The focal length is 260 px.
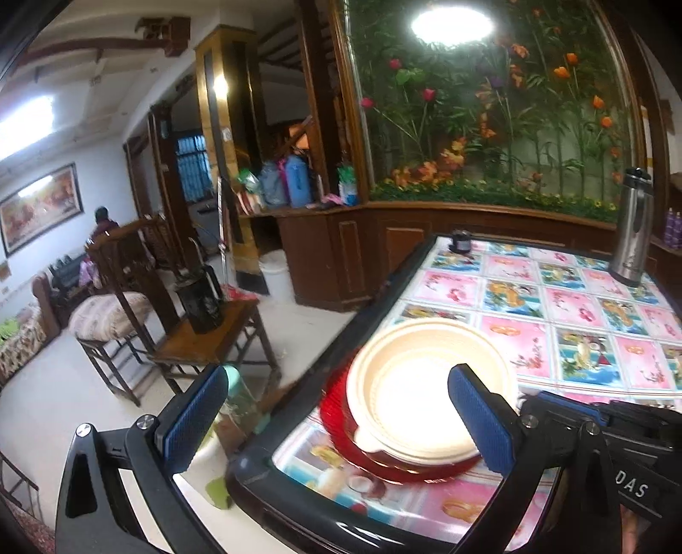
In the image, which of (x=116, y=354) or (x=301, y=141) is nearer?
(x=116, y=354)

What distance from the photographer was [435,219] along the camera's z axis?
1.359 m

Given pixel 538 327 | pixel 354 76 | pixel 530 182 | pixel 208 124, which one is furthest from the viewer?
pixel 208 124

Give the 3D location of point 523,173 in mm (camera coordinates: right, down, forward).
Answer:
(988, -617, 1043)

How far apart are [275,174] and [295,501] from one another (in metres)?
1.820

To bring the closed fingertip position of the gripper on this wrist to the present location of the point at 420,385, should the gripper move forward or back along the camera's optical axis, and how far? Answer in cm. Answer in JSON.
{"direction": "forward", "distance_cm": 9.9}

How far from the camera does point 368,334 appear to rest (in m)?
0.417

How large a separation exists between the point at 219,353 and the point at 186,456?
0.866 metres

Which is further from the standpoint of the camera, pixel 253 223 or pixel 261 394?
pixel 253 223

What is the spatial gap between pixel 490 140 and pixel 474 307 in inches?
45.39

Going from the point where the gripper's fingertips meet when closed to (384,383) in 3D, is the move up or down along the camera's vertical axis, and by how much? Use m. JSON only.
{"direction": "down", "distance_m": 0.054}

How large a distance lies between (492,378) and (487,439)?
0.510 feet

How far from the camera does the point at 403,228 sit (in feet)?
4.862

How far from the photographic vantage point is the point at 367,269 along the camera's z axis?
1737mm

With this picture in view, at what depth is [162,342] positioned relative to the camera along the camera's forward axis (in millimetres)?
908

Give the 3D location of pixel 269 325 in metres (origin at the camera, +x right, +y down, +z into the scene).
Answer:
(-0.487, 0.261, 1.809)

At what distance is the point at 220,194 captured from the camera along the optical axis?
1.942 meters

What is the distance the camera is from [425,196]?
4.461 feet

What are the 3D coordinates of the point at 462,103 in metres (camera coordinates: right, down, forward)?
(0.650, -0.968, 1.002)

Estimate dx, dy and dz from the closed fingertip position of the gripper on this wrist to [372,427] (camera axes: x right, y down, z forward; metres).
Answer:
(0.026, 0.067, 0.043)

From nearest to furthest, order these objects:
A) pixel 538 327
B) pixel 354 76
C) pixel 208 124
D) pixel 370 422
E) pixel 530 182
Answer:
1. pixel 370 422
2. pixel 538 327
3. pixel 530 182
4. pixel 354 76
5. pixel 208 124

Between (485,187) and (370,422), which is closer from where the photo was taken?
(370,422)

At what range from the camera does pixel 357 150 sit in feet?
4.560

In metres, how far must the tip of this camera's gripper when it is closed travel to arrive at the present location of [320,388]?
0.220

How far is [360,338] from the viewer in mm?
413

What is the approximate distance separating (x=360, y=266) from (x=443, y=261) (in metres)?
1.121

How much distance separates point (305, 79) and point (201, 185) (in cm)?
340.0
